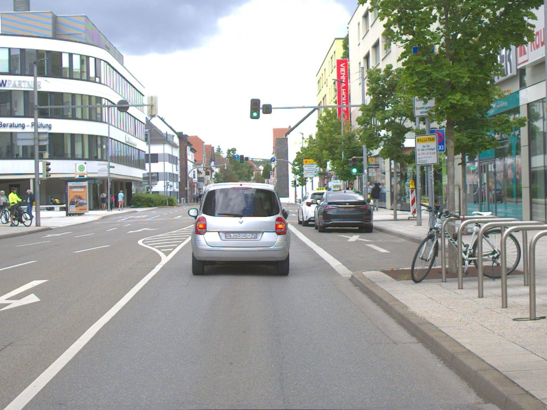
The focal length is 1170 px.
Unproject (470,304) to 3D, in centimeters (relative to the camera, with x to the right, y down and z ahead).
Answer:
(229, 115, 1367)

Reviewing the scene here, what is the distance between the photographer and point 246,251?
18793mm

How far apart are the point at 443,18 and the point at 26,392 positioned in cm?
1135

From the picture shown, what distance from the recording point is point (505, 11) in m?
17.3

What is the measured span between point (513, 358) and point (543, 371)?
67 cm

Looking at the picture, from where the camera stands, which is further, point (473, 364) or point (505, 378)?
point (473, 364)

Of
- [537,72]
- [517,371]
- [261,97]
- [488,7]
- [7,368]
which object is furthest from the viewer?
[261,97]

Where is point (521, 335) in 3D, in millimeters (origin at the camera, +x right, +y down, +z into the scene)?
(2296, 1201, 10875)

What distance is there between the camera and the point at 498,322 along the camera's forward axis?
11.9 metres

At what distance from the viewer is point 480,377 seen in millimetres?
8867

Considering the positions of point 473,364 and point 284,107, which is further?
point 284,107

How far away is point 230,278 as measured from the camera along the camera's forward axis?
19063mm

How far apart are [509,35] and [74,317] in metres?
7.91

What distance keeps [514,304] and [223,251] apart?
698cm

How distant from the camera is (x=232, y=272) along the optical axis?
20016 millimetres

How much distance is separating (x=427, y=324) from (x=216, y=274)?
8.44 meters

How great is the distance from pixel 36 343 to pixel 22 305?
3.92 meters

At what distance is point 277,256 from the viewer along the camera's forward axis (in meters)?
18.9

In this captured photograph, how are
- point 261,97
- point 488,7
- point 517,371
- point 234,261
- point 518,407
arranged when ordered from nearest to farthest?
1. point 518,407
2. point 517,371
3. point 488,7
4. point 234,261
5. point 261,97

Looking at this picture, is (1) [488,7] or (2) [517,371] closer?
(2) [517,371]

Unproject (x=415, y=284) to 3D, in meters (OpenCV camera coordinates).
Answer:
(1.99, 1.11, 16.51)

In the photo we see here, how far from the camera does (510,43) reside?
1723 cm

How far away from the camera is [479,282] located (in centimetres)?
1662
